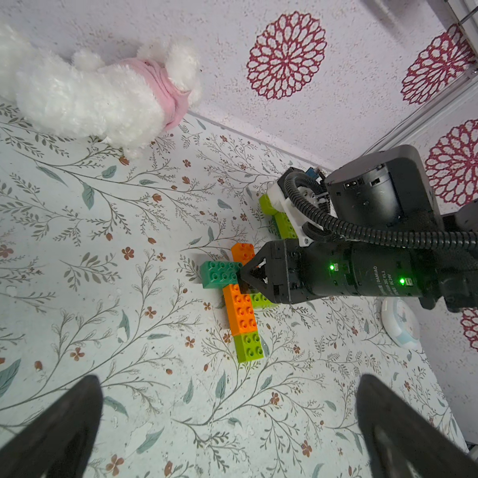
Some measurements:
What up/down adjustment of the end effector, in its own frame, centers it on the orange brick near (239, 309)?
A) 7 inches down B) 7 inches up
A)
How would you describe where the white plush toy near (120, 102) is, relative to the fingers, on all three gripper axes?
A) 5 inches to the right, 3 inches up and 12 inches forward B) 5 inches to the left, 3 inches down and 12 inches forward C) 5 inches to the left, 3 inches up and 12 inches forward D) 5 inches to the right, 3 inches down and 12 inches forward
C)
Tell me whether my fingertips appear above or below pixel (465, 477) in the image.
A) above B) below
A)
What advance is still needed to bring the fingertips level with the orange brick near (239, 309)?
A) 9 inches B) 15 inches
A)
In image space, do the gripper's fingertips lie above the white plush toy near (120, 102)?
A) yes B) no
B)
